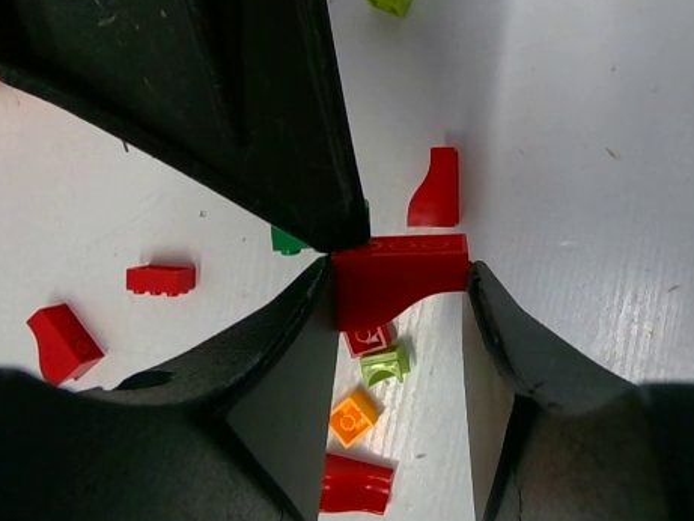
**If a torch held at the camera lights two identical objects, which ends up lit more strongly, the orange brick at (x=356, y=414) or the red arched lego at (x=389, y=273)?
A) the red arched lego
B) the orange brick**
A)

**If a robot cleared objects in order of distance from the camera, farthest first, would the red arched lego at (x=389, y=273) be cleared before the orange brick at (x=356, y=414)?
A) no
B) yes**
A)

